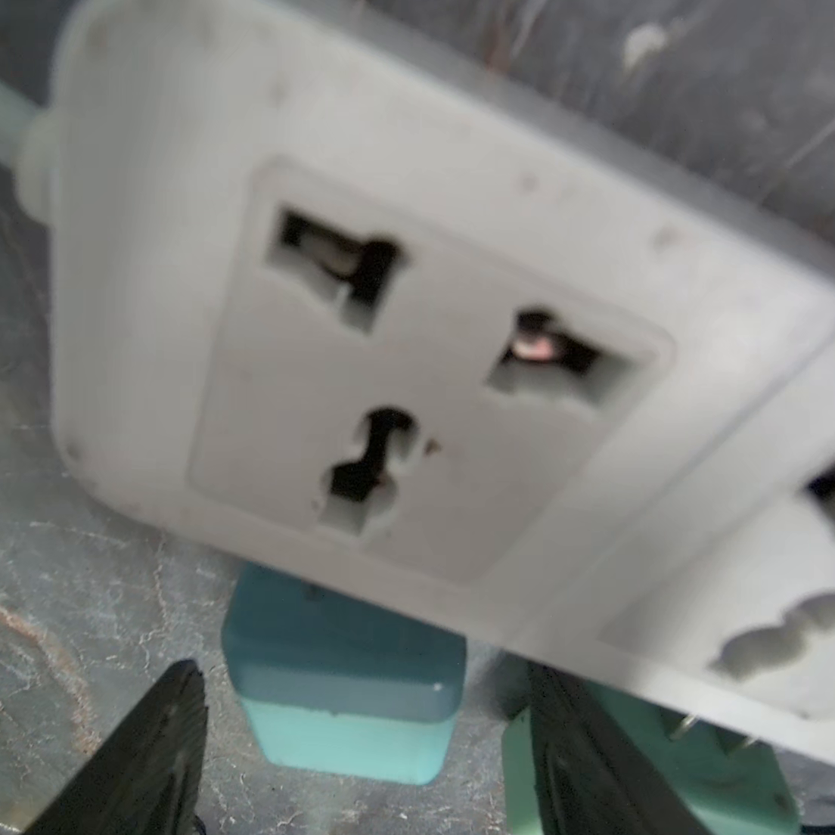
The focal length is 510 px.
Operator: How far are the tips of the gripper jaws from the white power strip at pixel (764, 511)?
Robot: 7.3 cm.
